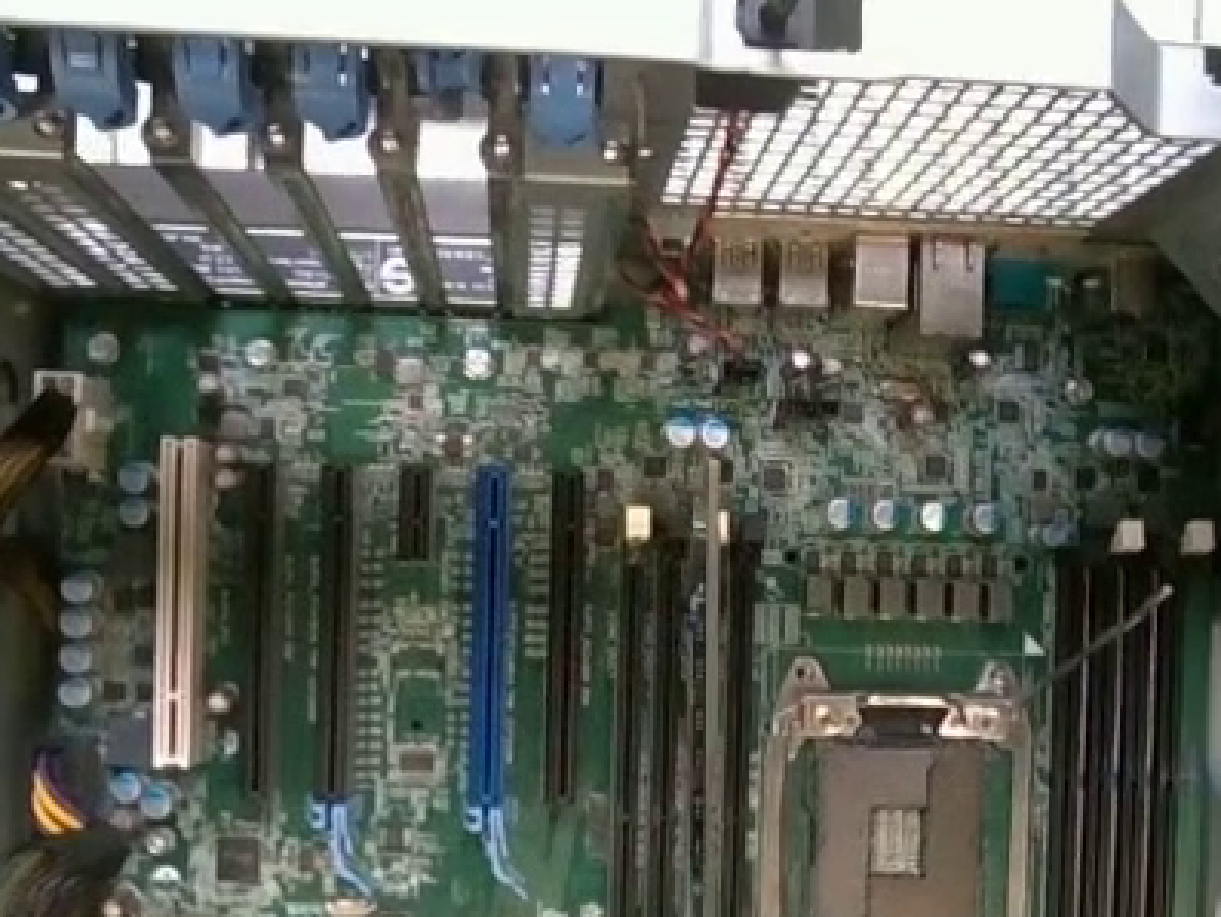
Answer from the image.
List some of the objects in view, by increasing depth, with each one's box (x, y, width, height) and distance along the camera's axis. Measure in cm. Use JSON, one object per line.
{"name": "white expansion slot", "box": [153, 439, 62, 331], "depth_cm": 31.1}
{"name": "black RAM slot", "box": [239, 466, 46, 331], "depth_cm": 31.8}
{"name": "black RAM slot", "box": [316, 466, 40, 338], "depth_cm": 32.1}
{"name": "black RAM slot", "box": [396, 466, 40, 98], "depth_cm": 32.2}
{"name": "black RAM slot", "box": [546, 469, 40, 338], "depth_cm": 32.4}
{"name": "blue expansion slot", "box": [466, 466, 62, 433], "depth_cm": 32.6}

